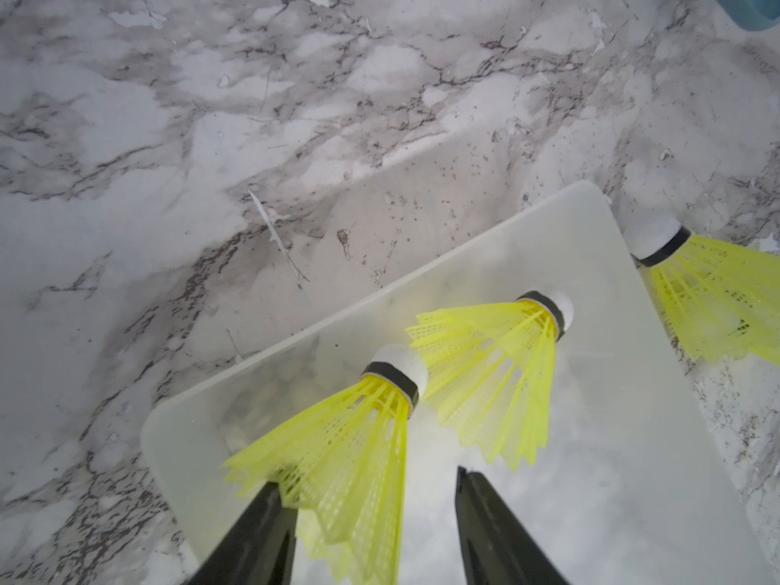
If I wanted my jaws lined up with the shuttlecock at (742, 301), how far would I slide sideways? Round it.
Maybe 8 inches to the right.
How far is the shuttlecock at (742, 301) from where the picture was taken? Round it.
About 7 inches.
